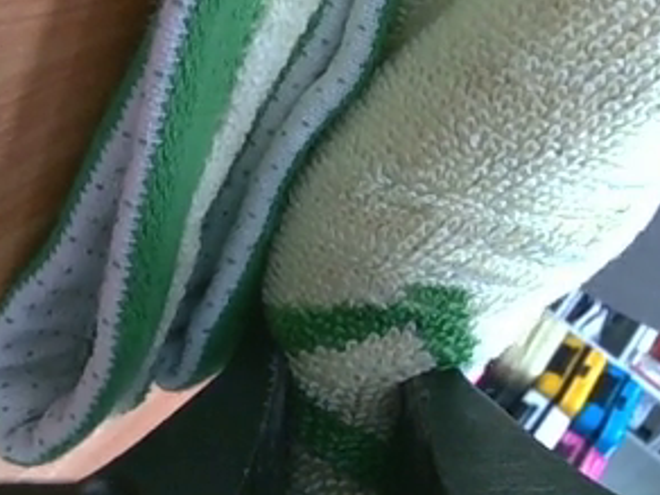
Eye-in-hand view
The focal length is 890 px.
| distance camera to pixel <369, 342> | 0.109 meters |
| distance camera to pixel <136, 129> | 0.093 meters |
| distance camera to pixel <93, 247> | 0.104 meters |
| distance camera to pixel <597, 10> | 0.086 meters |
| distance camera to pixel <417, 218> | 0.102 meters |
| distance camera to pixel <326, 161> | 0.107 meters |
| distance from camera to pixel <304, 385> | 0.114 meters |
| Distance (pixel <369, 342>, pixel <304, 385>) | 0.011 meters |
